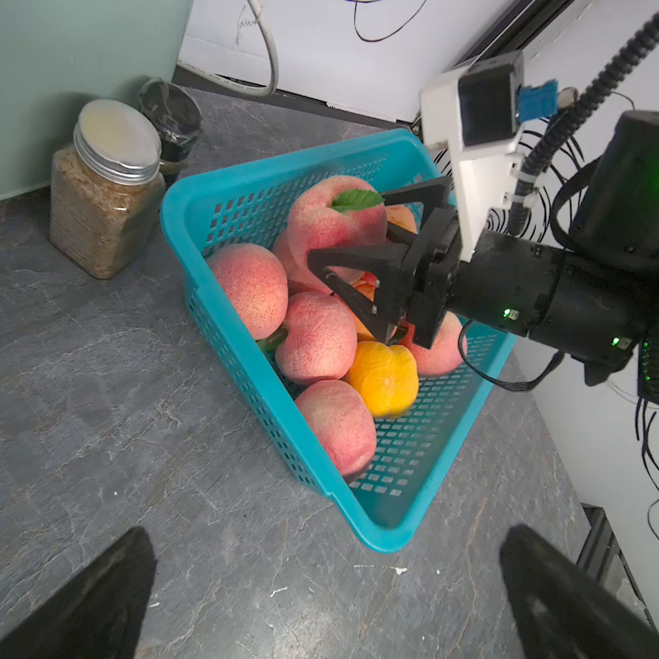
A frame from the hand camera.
How far forward along the gripper's axis does the silver-lidded spice jar sit relative to the gripper's fingertips? Tell me briefly.
The silver-lidded spice jar: 0.162 metres.
How far apart are the jaw tips and the pink peach @ (247,268)? Tell me briefly.
Estimated at 0.210 metres.
remaining fingertip advance to the teal basket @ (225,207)? Tell me briefly.
Around 0.213 metres to go.
